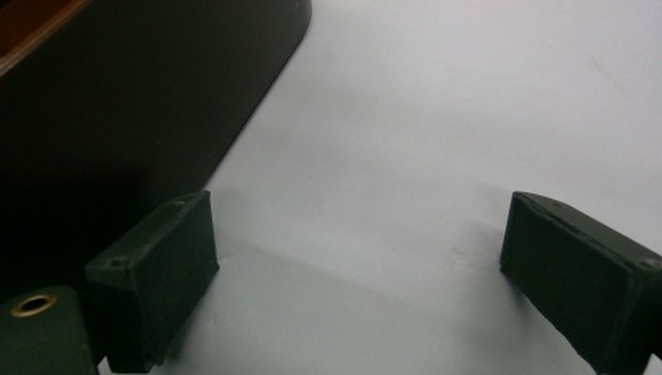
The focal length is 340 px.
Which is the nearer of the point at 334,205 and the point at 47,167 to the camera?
the point at 47,167

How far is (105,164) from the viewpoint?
10.5cm

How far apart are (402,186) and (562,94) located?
0.312 ft

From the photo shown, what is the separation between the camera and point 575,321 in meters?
0.074

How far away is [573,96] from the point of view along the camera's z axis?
0.162 m

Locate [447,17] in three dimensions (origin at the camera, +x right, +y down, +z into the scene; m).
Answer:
(0.067, -0.096, 0.192)

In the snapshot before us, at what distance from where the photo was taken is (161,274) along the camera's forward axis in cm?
7.2

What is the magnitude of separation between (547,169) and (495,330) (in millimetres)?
73

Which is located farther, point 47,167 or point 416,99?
point 416,99

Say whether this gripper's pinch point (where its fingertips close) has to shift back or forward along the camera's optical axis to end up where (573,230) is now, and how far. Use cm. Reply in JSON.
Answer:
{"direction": "back", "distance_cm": 3.8}

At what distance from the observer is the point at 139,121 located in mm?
112

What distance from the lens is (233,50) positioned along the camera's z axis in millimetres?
143

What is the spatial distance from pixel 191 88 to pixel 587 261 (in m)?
0.132

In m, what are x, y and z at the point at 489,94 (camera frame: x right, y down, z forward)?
(0.078, -0.045, 0.165)

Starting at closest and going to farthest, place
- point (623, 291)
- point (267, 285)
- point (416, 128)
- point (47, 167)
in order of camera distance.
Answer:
point (623, 291)
point (47, 167)
point (267, 285)
point (416, 128)

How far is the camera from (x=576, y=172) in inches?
5.65

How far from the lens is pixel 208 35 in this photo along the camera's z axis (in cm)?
12.8

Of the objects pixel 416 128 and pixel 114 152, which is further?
pixel 416 128

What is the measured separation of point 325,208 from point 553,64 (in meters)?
0.139

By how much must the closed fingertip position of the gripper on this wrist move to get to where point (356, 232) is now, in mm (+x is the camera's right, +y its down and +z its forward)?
(2, 11, 24)

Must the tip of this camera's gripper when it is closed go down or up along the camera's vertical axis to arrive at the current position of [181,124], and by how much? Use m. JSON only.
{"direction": "up", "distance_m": 0.030}

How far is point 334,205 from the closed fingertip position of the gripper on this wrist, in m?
0.031

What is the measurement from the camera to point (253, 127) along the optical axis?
0.163 metres

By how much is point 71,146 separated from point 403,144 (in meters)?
0.122

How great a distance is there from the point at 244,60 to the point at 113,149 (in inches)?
2.76

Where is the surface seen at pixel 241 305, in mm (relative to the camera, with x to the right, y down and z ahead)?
(-33, 44, 125)

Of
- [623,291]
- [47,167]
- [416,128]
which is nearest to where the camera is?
[623,291]
